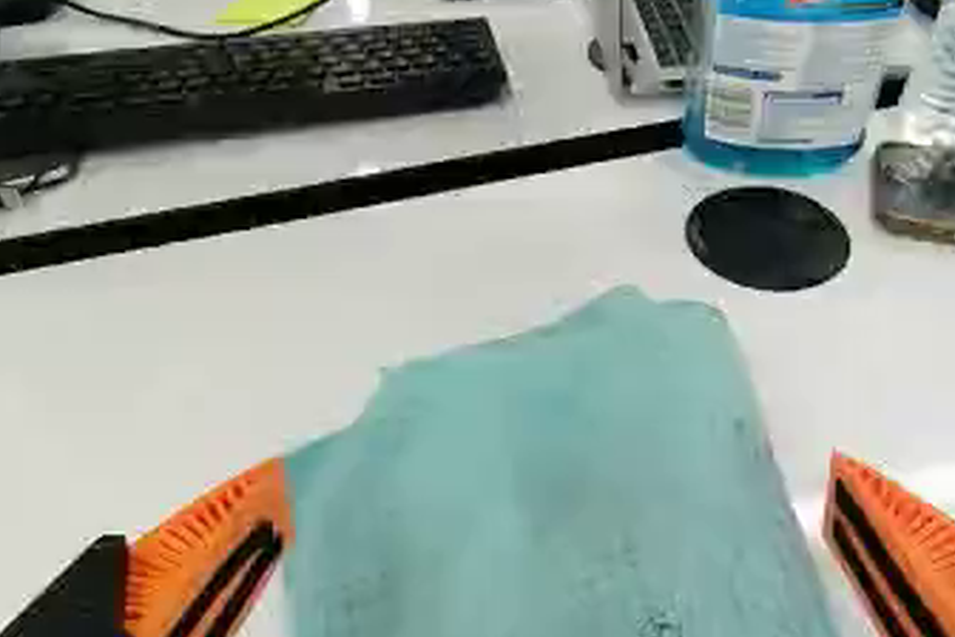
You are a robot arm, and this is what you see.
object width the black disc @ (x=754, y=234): 9 centimetres
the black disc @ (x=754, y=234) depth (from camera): 38 centimetres
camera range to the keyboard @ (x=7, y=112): 44 centimetres
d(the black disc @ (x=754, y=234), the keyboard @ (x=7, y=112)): 48 centimetres
